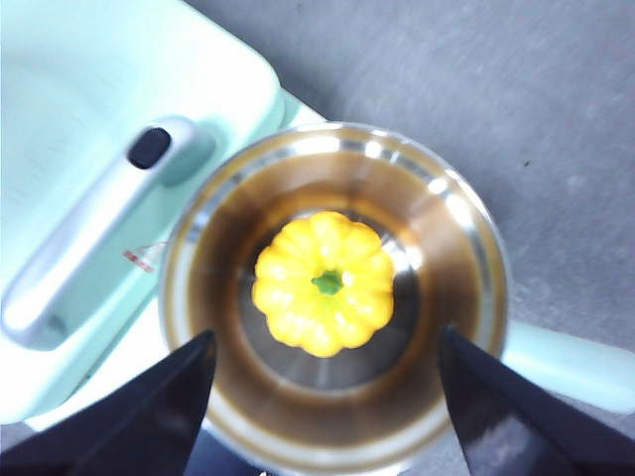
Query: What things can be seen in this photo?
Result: Toy pumpkin, metal bowl or pot, pale mint-green objects, silver handle, gripper fingers, grey surface
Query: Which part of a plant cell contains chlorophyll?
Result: The chloroplast
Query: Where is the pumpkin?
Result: The pumpkin is inside the shiny metal bowl or pot.
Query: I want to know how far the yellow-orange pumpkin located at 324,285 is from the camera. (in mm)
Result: It's about 230 millimetres away.
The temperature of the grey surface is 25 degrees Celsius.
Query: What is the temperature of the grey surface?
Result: The grey surface is at 25 degrees Celsius.
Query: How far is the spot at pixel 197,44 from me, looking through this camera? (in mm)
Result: It's 268 millimetres away.
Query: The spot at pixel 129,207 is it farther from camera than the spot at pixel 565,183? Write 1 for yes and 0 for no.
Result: 0
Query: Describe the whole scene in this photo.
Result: A shiny metal bowl or pot seen from above holds a small yellow-orange toy pumpkin with a green stem. Pale mint-green objects are beside it, one with a silver handle, and the surface behind is grey. Two dark gripper fingers reach in from the bottom of the view.
